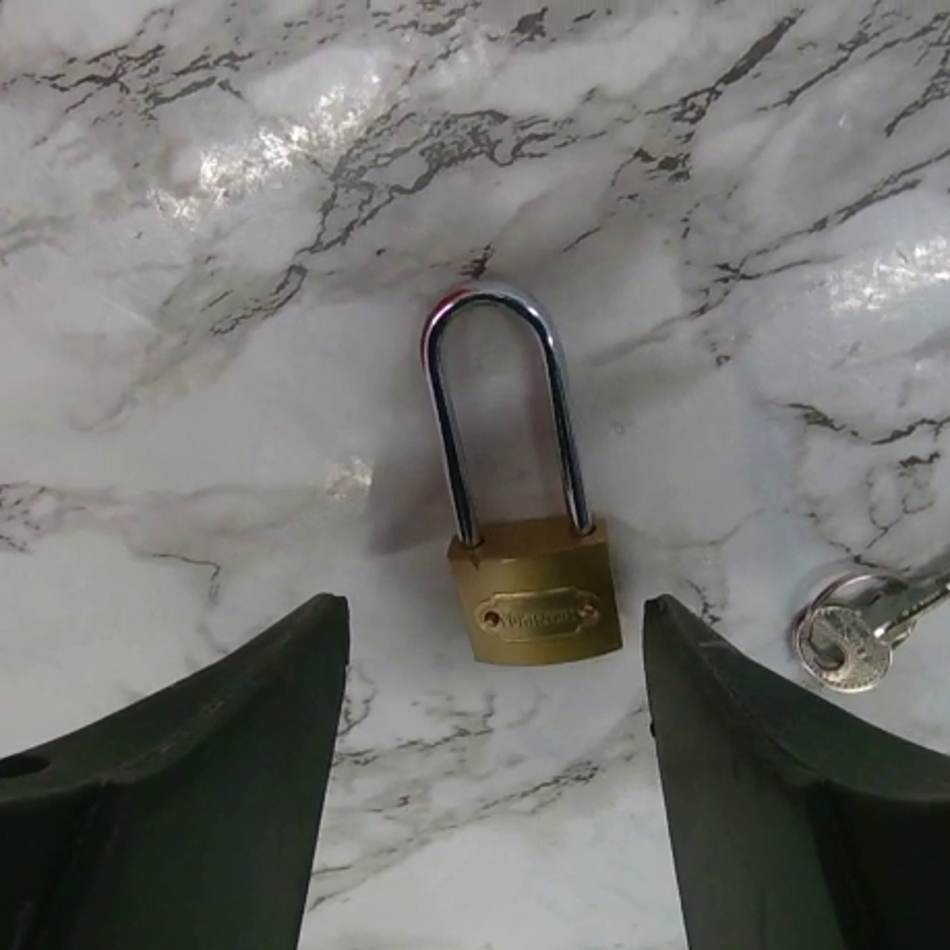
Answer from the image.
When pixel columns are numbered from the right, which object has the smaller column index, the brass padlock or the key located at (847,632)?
The key
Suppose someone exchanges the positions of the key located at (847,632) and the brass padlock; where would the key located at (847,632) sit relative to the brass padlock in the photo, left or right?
Left
